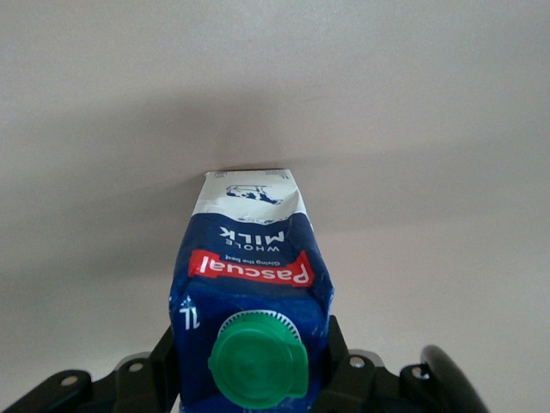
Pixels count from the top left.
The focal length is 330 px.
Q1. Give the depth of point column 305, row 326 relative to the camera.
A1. 11.6 centimetres

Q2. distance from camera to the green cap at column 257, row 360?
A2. 11.1 centimetres

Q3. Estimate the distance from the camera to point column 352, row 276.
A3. 36.3 centimetres

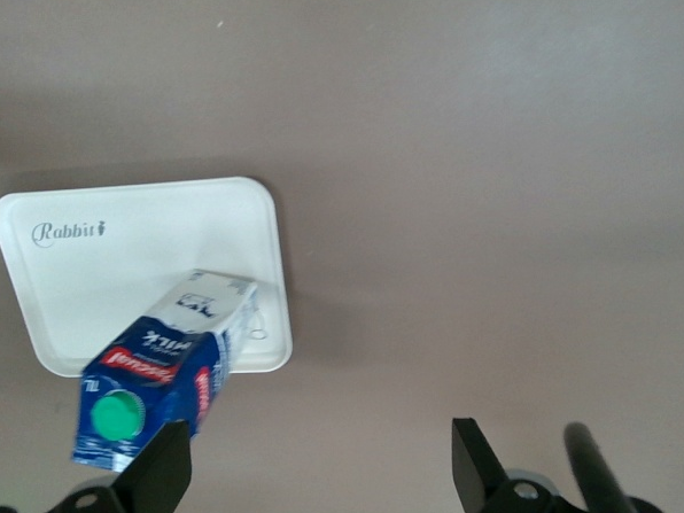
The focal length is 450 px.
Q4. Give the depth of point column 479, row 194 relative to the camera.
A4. 43.5 centimetres

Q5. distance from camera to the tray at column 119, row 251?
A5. 48.4 centimetres

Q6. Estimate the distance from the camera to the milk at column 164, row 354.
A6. 34.3 centimetres

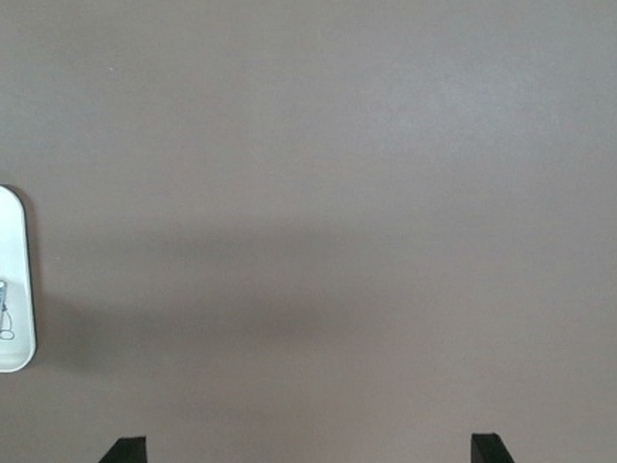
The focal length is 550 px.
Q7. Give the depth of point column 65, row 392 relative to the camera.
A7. 66.7 centimetres

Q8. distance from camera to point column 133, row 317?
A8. 64.4 centimetres

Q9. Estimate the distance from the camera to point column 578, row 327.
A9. 58.5 centimetres

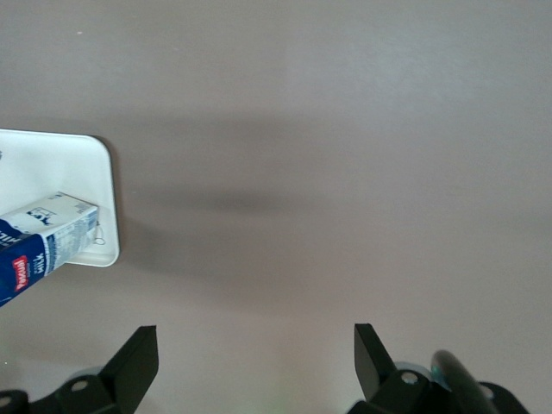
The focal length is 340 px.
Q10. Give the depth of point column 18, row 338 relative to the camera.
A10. 65.8 centimetres

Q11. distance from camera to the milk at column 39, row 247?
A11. 42.7 centimetres

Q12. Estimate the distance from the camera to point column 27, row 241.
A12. 41.5 centimetres

